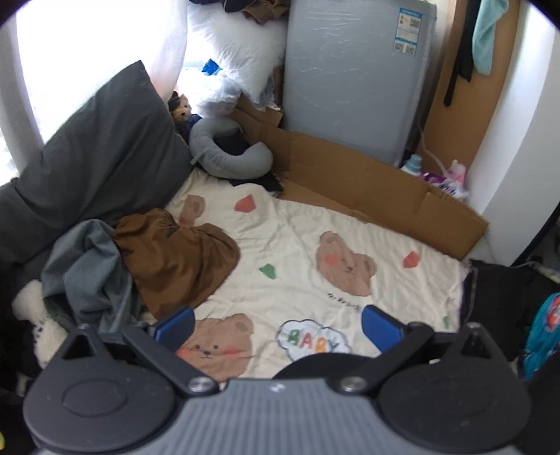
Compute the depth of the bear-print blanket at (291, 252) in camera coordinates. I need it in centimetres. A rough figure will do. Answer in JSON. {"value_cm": 68}
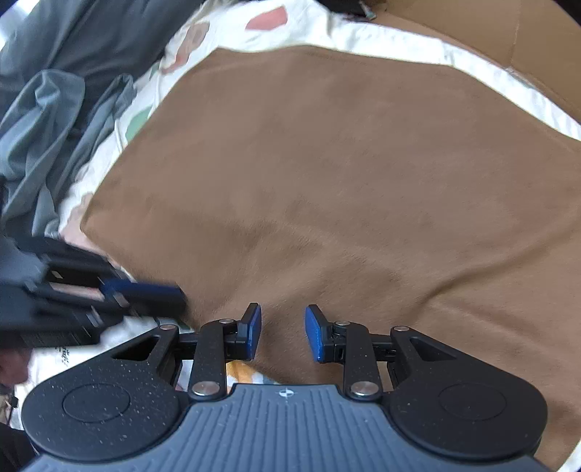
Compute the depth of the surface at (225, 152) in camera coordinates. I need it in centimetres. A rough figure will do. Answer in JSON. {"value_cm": 26}
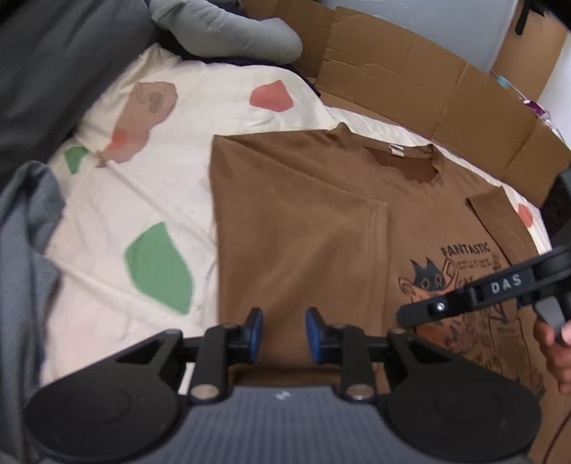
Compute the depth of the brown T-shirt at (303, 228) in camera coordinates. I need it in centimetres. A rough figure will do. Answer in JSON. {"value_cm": 23}
